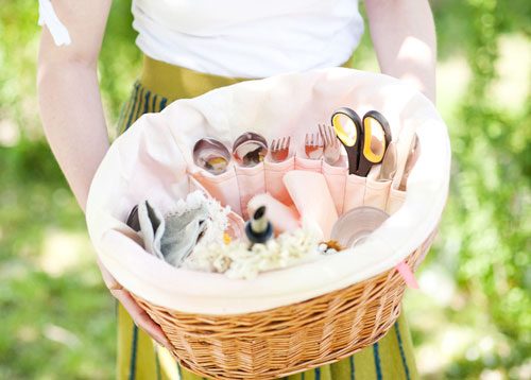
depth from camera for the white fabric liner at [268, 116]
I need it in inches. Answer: 66.8
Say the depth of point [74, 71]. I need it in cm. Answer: 173.0
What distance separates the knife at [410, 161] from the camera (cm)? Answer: 161.1
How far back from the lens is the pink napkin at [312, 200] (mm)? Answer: 1638
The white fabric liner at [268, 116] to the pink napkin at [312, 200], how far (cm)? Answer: 14.9
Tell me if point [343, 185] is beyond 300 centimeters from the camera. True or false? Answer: false
